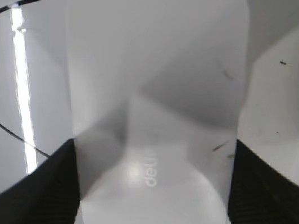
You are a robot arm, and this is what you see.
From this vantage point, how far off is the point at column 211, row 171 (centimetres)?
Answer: Somewhere near 10.6 centimetres.
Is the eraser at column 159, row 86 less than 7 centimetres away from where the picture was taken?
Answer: no
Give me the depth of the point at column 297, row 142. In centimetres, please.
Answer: I'd say 16.6 centimetres.
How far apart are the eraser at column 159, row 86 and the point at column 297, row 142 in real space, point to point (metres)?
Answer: Estimated: 0.113 metres.
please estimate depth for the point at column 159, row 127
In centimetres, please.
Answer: About 10.0 centimetres.
